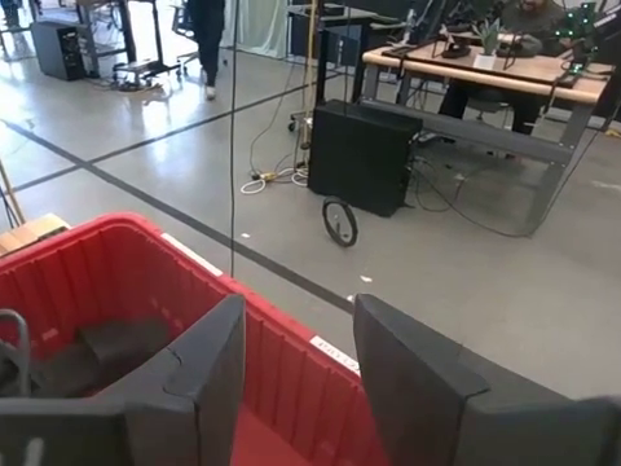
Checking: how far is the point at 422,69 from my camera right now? Around 7.6 ft
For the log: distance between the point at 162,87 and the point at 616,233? Around 13.7 ft
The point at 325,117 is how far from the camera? Around 7.7 ft
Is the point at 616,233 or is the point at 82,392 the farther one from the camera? The point at 616,233
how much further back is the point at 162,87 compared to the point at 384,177 Around 6.8 ft
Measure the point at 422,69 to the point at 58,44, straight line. Around 13.5 ft
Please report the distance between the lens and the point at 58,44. Around 14.3 ft
